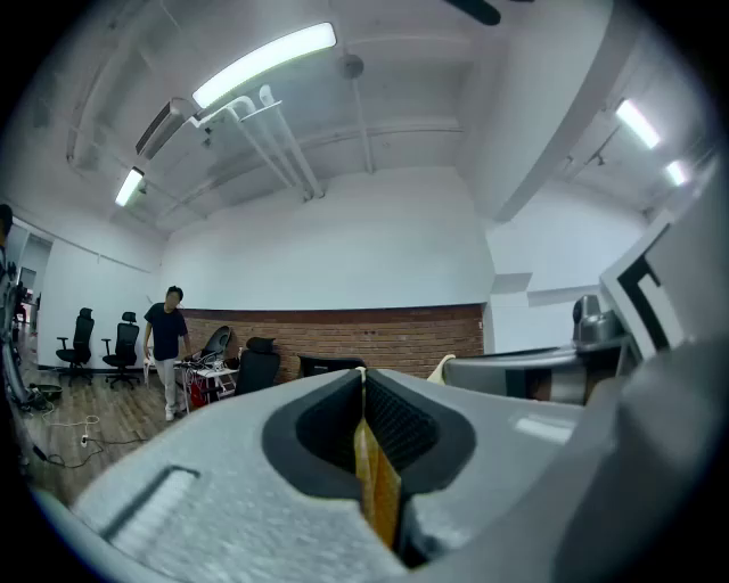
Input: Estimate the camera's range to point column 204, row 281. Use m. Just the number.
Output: 2.01
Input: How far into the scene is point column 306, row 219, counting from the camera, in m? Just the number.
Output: 1.90
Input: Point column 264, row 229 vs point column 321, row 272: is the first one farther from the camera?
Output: Yes.
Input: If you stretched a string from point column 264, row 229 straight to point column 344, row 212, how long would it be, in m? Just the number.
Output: 1.08
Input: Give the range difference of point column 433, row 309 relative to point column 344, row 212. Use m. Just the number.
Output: -0.25
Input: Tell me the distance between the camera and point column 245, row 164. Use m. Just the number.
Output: 1.70
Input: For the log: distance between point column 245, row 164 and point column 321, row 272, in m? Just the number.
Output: 1.85
